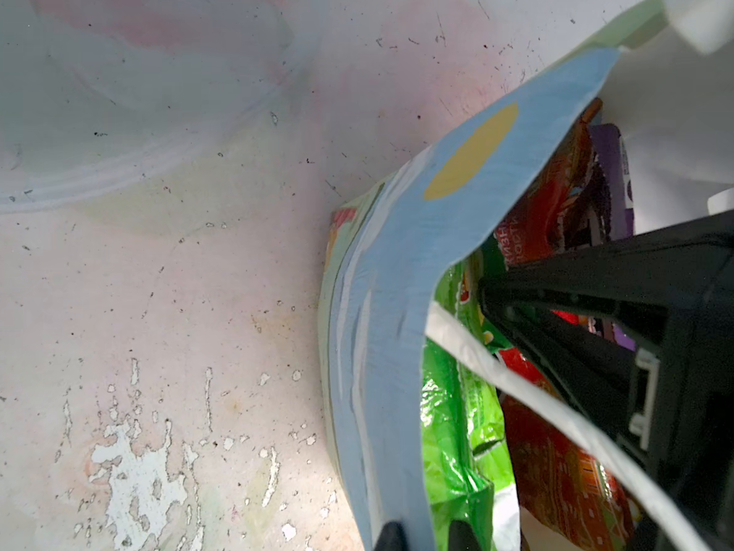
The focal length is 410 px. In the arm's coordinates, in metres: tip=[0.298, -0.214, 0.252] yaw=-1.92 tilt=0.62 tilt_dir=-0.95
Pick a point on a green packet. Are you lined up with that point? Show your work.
Green packet: pixel (465, 451)
Spot straight below the gripper: (424, 527)
Gap right in the picture ≈ 0.026 m
Gap up in the picture ≈ 0.003 m
Picture right, in the arm's axes = (cos(yaw), sin(yaw)) = (cos(-1.92), sin(-1.92)) = (-0.342, -0.940)
Picture up, in the arm's axes = (-sin(yaw), cos(yaw)) = (0.940, -0.342)
Move = gap right × picture right + gap up × picture up = 0.026 × (-0.342, -0.940) + 0.003 × (0.940, -0.342) = (-0.006, -0.025) m
Goal = tip + move = (0.298, -0.214) + (-0.006, -0.025) = (0.292, -0.239) m
Length of the move = √((-0.006)² + (-0.025)²) = 0.026 m
Lined up (within 0.02 m)? 0.026 ≥ 0.02, so no
